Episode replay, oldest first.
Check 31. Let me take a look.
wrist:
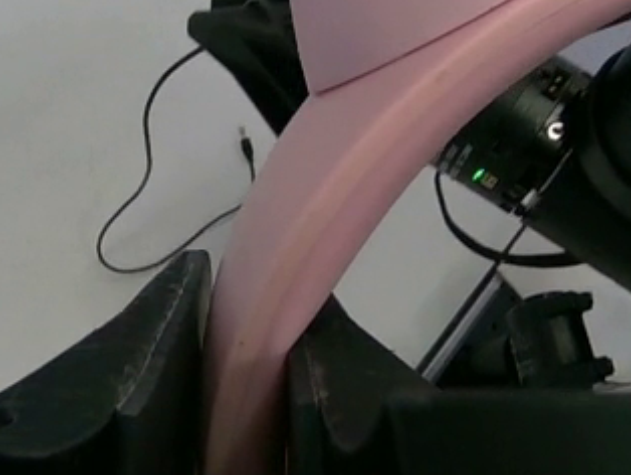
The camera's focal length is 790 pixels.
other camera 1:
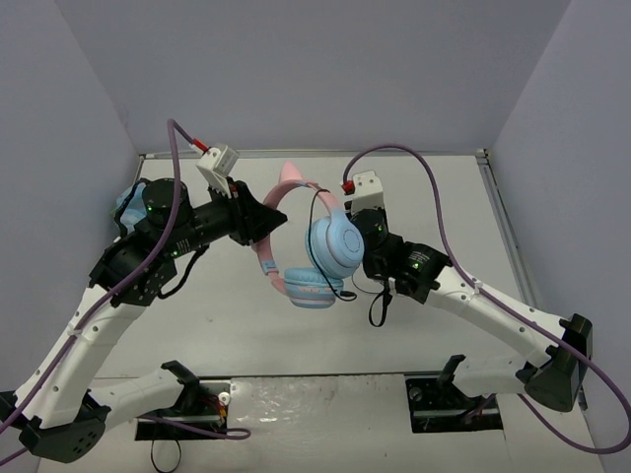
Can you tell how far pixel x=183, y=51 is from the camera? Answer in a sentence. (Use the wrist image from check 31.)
The camera is separated from pixel x=183, y=51 by 66.8cm.
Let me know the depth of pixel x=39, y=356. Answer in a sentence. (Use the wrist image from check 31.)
Relative to the camera, pixel x=39, y=356 sits at a depth of 51.3cm.
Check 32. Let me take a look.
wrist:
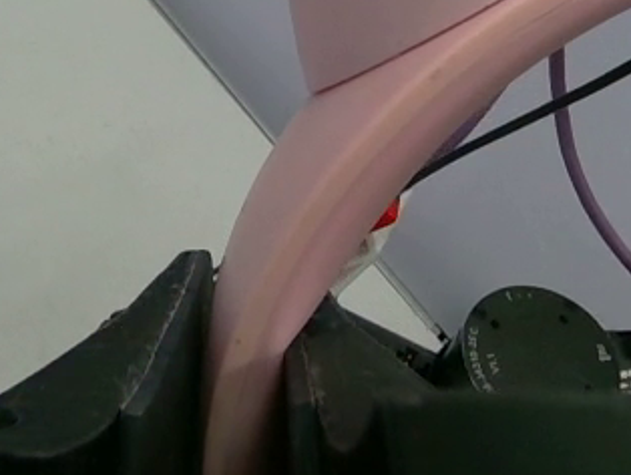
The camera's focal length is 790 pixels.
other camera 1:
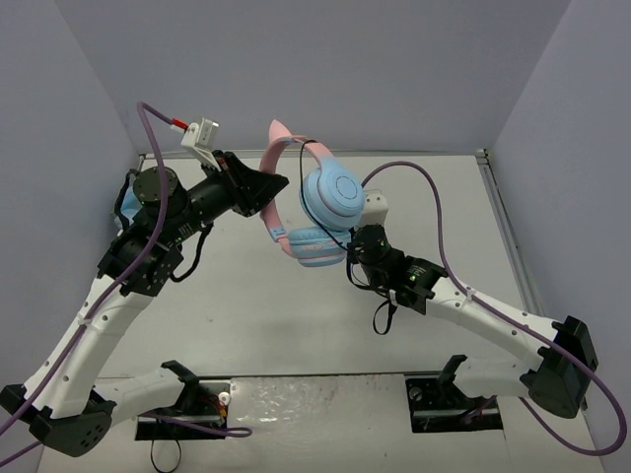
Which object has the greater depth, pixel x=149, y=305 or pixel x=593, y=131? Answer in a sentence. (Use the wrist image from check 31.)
In terms of distance to the camera, between pixel x=149, y=305 and pixel x=593, y=131 the larger belongs to pixel x=593, y=131.
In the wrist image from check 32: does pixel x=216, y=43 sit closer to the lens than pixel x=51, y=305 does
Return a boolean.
false
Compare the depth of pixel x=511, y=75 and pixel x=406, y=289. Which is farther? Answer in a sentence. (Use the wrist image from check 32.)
Given pixel x=511, y=75 and pixel x=406, y=289, the farther one from the lens is pixel x=406, y=289.
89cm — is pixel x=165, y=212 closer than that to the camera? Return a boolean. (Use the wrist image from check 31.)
true
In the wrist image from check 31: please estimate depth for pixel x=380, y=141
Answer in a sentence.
The z-distance from the camera to pixel x=380, y=141 is 9.1cm.
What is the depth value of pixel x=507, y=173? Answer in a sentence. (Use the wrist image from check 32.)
The distance from the camera to pixel x=507, y=173 is 84.9cm.
